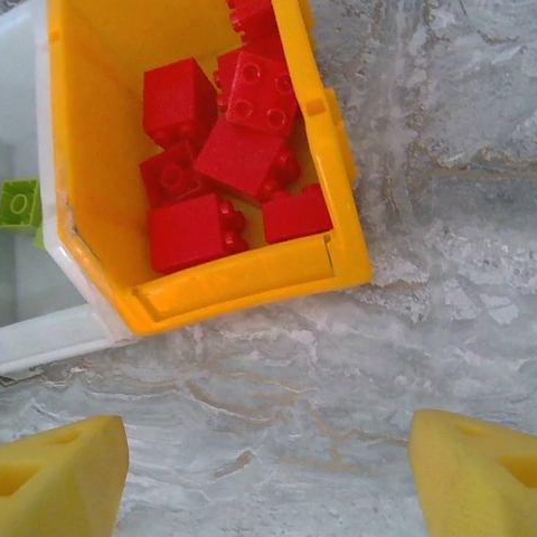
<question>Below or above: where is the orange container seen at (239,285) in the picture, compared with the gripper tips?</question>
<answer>above</answer>
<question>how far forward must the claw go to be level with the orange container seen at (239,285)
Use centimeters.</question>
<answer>10.6</answer>
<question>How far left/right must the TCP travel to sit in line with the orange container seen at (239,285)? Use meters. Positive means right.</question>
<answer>-0.011</answer>
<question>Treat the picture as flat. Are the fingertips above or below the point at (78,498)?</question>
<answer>above</answer>
